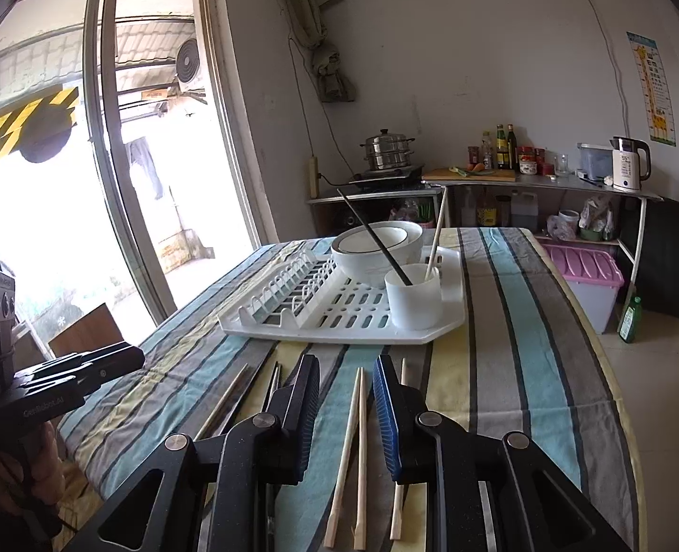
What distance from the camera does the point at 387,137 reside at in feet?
4.515

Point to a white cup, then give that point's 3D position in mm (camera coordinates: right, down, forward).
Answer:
(413, 299), at (84, 27, 324)

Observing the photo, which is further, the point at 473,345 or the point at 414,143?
the point at 414,143

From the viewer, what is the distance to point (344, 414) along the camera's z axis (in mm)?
263

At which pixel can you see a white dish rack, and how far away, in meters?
(251, 326), 0.429 meters

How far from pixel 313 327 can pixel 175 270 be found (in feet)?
12.312

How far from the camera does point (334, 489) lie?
0.188 meters

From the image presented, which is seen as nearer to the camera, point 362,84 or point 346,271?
point 346,271

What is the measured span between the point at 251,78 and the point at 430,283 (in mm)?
1408

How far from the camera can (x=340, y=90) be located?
157.0 centimetres

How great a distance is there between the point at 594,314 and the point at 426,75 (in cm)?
156.7

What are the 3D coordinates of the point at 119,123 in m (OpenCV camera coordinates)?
(-0.844, -0.601, 0.768)

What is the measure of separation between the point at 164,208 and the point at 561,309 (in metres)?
3.314

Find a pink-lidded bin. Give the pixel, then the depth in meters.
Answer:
[587, 281], 0.948 meters

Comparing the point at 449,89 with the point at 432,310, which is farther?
the point at 449,89

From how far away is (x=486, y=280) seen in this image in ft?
1.409

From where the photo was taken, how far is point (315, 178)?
5.066 feet

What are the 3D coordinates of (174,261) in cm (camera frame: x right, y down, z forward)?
(-222.3, -21.9, 349.7)

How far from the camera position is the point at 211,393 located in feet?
1.050

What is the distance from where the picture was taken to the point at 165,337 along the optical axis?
0.474m
